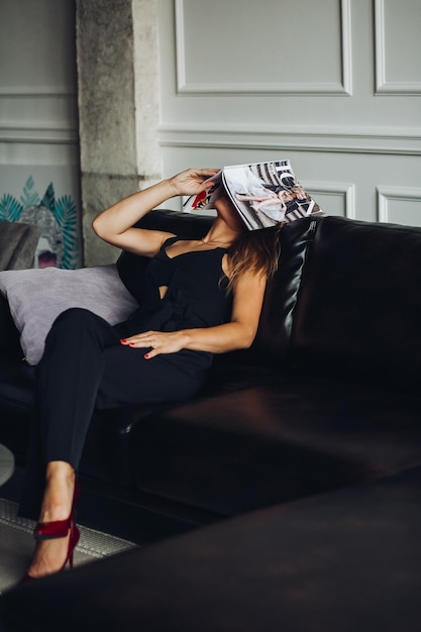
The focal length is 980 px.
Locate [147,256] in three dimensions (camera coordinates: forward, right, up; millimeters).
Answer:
(3021, -194, 183)

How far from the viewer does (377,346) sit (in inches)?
98.7

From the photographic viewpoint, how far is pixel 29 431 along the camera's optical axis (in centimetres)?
260

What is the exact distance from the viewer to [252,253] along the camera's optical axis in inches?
108

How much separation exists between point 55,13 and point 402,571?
4415 millimetres

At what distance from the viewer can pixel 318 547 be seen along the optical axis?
1128 mm

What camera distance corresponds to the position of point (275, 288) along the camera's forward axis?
276 centimetres

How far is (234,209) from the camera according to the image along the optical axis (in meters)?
2.81

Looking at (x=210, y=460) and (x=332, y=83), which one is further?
(x=332, y=83)

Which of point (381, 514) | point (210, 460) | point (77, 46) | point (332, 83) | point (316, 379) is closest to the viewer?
point (381, 514)

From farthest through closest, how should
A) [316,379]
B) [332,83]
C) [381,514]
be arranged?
[332,83]
[316,379]
[381,514]

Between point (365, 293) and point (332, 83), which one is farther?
point (332, 83)

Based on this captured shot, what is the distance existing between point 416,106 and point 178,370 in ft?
5.21

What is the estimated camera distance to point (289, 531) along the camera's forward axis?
1.18 metres

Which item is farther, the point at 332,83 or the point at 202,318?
the point at 332,83

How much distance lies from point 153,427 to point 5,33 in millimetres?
3546

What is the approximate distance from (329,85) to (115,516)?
6.62ft

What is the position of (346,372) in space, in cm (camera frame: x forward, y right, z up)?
(258, 36, -15)

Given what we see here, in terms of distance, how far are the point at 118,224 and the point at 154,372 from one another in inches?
24.0

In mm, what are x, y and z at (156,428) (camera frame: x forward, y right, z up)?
(2289, -125, -264)

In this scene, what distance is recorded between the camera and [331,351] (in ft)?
8.54

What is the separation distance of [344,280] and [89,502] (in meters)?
0.92

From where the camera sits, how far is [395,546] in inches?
45.3
